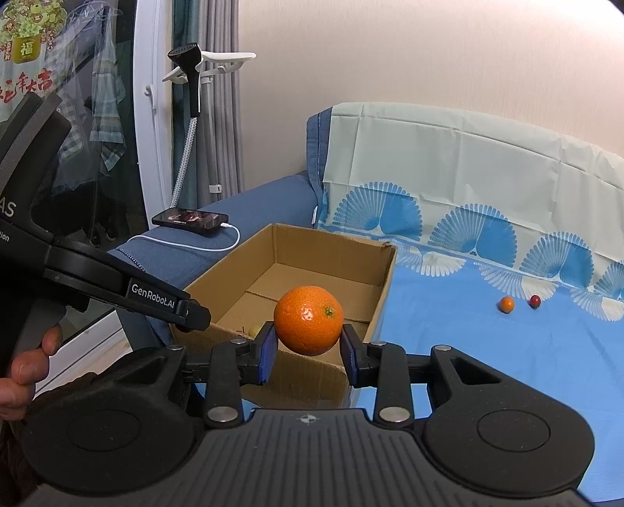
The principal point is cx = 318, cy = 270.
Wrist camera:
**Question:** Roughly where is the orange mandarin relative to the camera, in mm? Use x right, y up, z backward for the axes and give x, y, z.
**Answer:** (0, -27, -128)

